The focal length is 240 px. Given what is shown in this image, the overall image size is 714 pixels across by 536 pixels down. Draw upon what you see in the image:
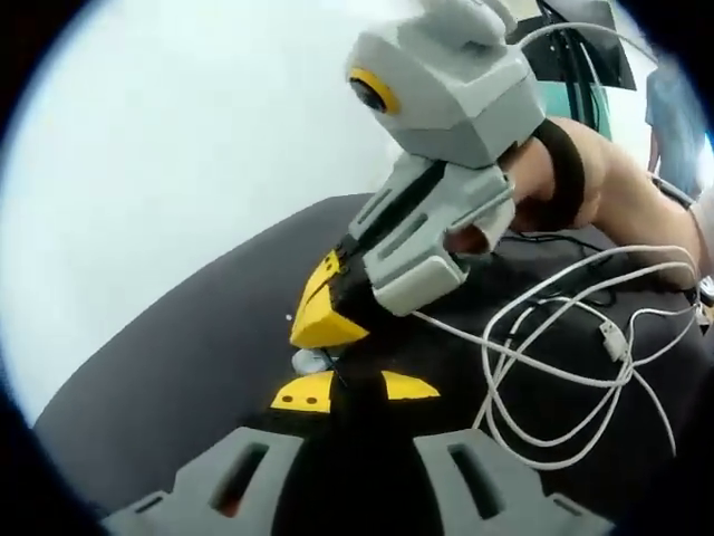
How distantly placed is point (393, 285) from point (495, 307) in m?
0.10

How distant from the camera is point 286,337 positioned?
159mm

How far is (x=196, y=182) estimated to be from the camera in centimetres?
28.8

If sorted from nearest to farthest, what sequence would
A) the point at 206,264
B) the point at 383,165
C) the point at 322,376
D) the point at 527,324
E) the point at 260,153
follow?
the point at 322,376
the point at 527,324
the point at 206,264
the point at 260,153
the point at 383,165

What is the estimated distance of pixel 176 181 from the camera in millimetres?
258

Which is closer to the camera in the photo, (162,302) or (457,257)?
(457,257)

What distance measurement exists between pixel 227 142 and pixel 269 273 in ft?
0.87

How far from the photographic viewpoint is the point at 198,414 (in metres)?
0.10

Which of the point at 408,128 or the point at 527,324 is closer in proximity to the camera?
the point at 408,128

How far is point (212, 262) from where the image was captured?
329 mm

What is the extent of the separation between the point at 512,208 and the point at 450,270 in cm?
3.7

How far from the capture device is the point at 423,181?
111 millimetres

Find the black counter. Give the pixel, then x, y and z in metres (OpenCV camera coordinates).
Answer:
(190, 369), at (-0.135, 0.078, 0.136)

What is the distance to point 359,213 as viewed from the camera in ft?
0.45

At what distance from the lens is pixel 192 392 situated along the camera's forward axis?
0.380ft

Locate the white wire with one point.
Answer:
[555,373]

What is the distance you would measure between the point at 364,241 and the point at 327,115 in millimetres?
538

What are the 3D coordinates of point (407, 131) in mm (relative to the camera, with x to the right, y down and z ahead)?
(19, -60, 89)

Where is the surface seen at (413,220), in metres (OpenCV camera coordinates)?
(0.020, -0.019, 0.092)
